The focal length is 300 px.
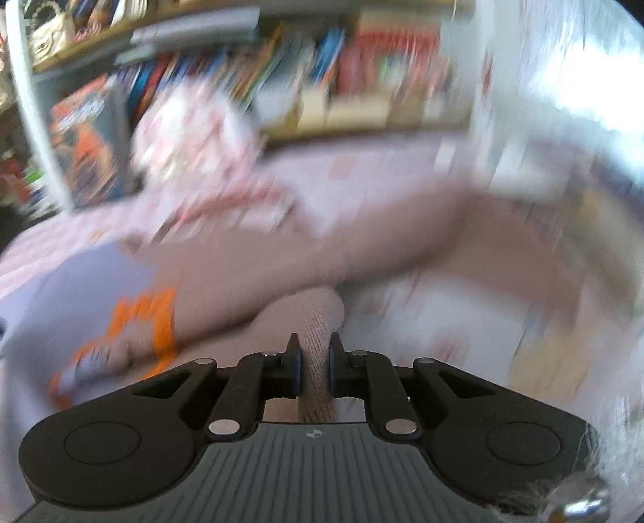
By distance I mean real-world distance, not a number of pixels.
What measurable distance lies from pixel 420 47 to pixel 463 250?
0.506 meters

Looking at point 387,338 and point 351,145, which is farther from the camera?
point 351,145

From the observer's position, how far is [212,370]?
0.268ft

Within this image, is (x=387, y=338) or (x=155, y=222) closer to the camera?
(x=387, y=338)

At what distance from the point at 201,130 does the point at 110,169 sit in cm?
19.4

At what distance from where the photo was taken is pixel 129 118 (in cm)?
47.7

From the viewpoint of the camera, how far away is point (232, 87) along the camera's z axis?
0.510 metres

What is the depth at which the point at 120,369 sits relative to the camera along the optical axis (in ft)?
0.581

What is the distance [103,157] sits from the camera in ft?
1.380

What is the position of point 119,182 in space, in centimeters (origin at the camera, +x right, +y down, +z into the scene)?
(-34.5, -15.5, 44.6)

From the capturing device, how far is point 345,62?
511 mm

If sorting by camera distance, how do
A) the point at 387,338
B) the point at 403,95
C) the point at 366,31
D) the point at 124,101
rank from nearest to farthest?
the point at 387,338 → the point at 124,101 → the point at 366,31 → the point at 403,95

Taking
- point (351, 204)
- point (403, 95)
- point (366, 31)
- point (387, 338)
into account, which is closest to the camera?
point (387, 338)

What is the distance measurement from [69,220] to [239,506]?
64.4 centimetres

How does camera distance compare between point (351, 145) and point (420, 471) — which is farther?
point (351, 145)

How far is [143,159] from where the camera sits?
0.455 meters

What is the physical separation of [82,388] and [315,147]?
511 millimetres

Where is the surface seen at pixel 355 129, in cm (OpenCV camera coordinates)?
(8.9, -28.0, 55.7)

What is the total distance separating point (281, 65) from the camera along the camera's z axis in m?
0.504

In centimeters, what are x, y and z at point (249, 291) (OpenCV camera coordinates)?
(-4.0, 1.5, 19.2)

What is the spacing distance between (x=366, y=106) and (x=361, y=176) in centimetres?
23.0

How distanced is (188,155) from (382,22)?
0.482 metres

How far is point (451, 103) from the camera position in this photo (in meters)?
0.561
